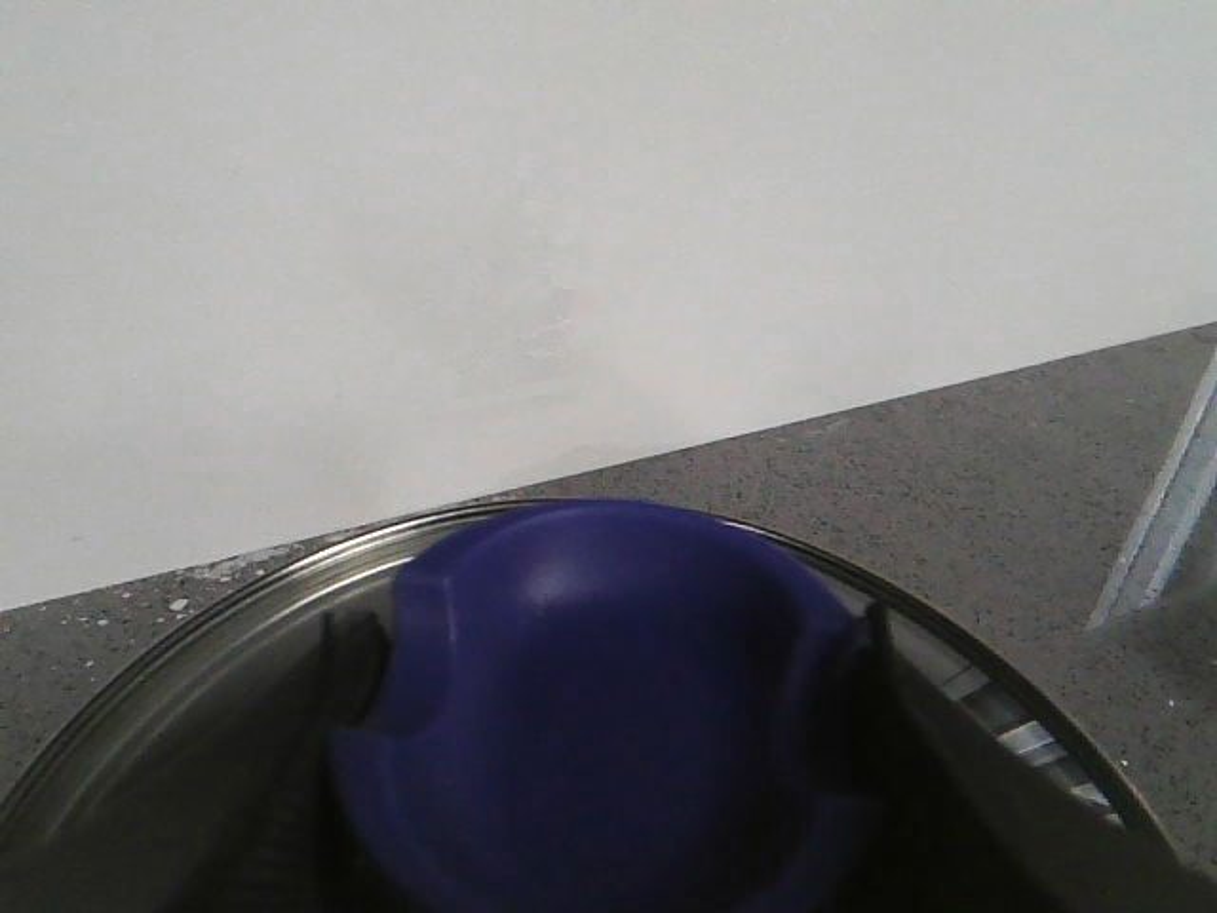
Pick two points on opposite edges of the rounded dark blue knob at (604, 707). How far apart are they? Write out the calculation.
True span ≈ 5.1 cm
Edges: (373, 707), (845, 707)
Span in pixels = 845 - 373 = 472 px
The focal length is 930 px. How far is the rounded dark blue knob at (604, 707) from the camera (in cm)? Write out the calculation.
Depth = focal length * true span / span in pixels = 930 * 5.1 / 472 = 10.0 cm
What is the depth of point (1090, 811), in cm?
7.8
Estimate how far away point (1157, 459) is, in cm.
46.5
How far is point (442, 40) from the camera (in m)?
0.32
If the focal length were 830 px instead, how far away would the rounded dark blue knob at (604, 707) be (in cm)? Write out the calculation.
Depth = focal length * true span / span in pixels = 830 * 5.1 / 472 = 9.0 cm
